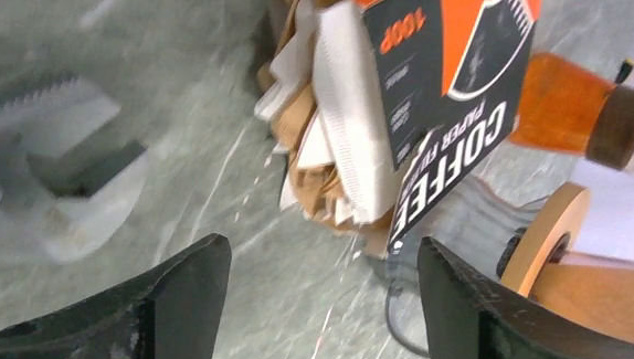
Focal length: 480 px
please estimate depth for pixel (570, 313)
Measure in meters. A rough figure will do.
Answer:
0.26 meters
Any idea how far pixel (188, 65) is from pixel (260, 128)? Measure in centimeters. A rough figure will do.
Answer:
5 centimeters
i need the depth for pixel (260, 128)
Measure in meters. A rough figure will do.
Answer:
0.22 meters
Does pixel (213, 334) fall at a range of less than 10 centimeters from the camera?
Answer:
No
